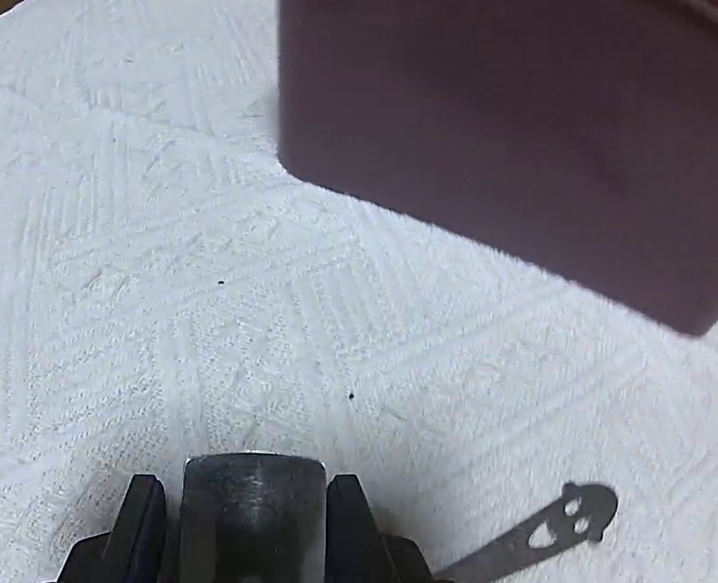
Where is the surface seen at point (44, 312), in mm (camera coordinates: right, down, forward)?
(-92, 5, 145)

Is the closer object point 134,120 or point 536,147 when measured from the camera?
point 536,147

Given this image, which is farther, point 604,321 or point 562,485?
point 604,321

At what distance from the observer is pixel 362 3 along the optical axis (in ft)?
0.47

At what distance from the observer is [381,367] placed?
0.499 feet

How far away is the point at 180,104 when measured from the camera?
223 mm

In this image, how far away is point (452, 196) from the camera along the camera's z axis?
0.18 metres

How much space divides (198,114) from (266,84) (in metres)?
0.04

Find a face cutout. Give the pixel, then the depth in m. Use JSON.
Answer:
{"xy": [544, 537], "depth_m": 0.127}

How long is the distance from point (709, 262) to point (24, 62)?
1.053 feet

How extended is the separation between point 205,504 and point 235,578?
0.02 meters

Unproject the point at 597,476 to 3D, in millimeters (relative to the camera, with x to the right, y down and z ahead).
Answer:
(69, 49, 141)

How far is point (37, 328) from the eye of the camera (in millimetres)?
141

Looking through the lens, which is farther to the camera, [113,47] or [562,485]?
[113,47]

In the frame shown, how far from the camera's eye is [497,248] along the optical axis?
0.621 ft

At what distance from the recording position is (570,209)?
168 millimetres

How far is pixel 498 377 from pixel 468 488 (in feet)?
0.12

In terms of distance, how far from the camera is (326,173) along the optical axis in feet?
0.63

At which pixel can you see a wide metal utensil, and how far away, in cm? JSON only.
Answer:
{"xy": [249, 549], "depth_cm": 10.4}
